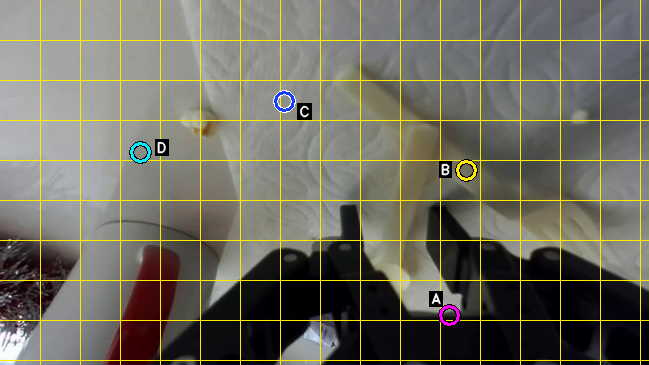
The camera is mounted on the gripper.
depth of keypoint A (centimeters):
9.6
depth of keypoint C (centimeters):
12.5
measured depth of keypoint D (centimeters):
15.5
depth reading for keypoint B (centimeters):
13.8
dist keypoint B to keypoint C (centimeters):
7.1
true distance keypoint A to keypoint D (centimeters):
13.3
